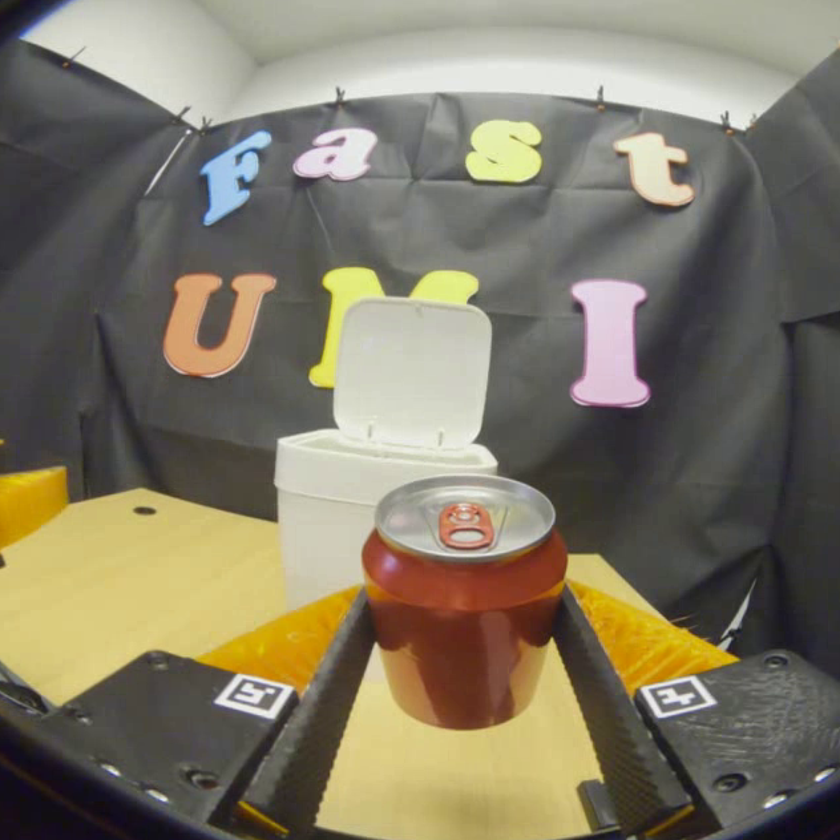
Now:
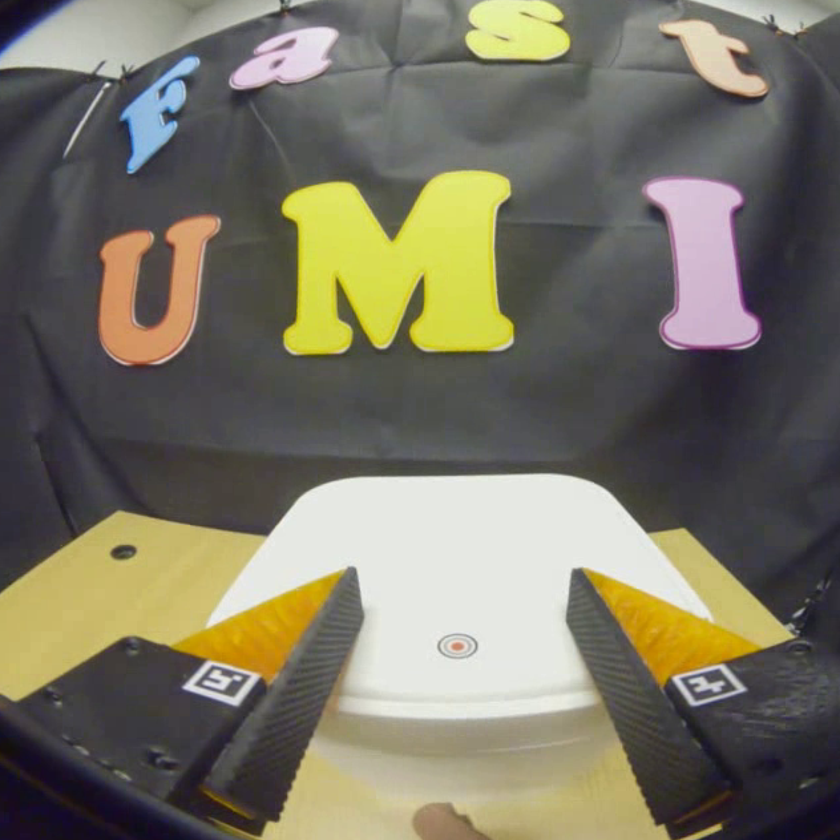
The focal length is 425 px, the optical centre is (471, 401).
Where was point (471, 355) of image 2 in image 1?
hidden
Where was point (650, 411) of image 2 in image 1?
[562, 450]
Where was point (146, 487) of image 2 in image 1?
[171, 472]
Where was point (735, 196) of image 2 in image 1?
[641, 293]
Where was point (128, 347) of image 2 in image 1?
[186, 360]
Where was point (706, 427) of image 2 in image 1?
[609, 466]
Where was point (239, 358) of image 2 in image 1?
[274, 382]
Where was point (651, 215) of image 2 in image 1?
[575, 309]
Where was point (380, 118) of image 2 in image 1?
[398, 223]
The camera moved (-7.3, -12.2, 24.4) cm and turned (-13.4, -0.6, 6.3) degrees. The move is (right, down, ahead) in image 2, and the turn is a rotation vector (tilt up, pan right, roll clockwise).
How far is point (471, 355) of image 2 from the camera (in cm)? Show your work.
In image 1: hidden, so can't triangulate
Estimated depth ≈ 59.1 cm
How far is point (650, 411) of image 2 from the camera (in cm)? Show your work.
In image 1: (562, 450)
Lens distortion: too large to triangulate
Estimated depth ≈ 58.1 cm
